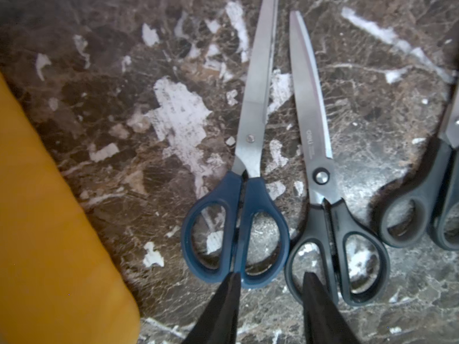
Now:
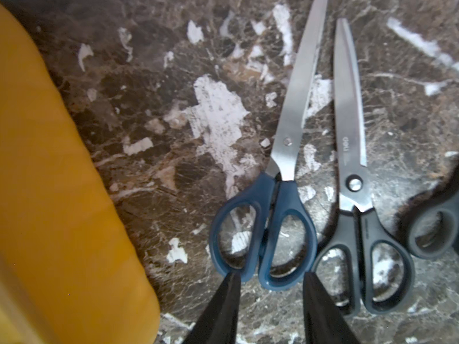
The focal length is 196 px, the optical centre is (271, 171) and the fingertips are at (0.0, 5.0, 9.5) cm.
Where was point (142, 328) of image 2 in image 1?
[118, 334]
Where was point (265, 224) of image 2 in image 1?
[235, 222]
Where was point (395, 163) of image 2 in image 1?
[363, 154]
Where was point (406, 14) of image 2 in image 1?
[359, 2]
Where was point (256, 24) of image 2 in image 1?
[210, 23]
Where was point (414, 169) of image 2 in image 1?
[382, 158]
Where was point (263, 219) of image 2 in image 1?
[233, 218]
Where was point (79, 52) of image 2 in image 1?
[37, 62]
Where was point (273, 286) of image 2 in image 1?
[250, 284]
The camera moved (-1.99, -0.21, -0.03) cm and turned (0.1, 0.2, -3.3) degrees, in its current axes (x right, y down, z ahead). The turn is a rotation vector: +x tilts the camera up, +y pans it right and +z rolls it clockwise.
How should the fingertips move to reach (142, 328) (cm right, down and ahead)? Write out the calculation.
In image 1: (118, 334)
Lens distortion: small
Corrected for the turn = (118, 334) rotated by (-0.1, -0.2, 3.3) degrees = (107, 326)
Shift in x = 107 − 142 = -35 px
Pixels from centre = 107 − 271 = -164 px
Depth = (focal length × move right − pixels from centre × move ahead) / shift = (196 × (-1.99) − (-164) × (-0.03)) / (-35) = (-390.04 − 4.92) / (-35) = -394.96 / (-35) = 11.3 cm
Right of the camera ≈ -7.5 cm
Down from the camera ≈ 8.5 cm
Offset = (right, down, depth) − fingertips = (-7.5, 8.5, 11.3) − (0.0, 5.0, 9.5) = (-7.5, 3.5, 1.8) cm
Would the fingertips close on that exact spot? no
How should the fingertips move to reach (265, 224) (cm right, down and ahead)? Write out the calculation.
In image 1: (235, 222)
Lens distortion: small
Corrected for the turn = (235, 222) rotated by (-0.1, -0.2, 3.3) degrees = (231, 220)
Shift in x = 231 − 265 = -34 px
Pixels from centre = 231 − 271 = -40 px
Depth = (focal length × move right − pixels from centre × move ahead) / shift = (196 × (-1.99) − (-40) × (-0.03)) / (-34) = (-390.04 − 1.2) / (-34) = -391.24 / (-34) = 11.5 cm
Right of the camera ≈ -0.4 cm
Down from the camera ≈ 2.9 cm
Offset = (right, down, depth) − fingertips = (-0.4, 2.9, 11.5) − (0.0, 5.0, 9.5) = (-0.4, -2.1, 2.0) cm
Would the fingertips close on that exact spot? no
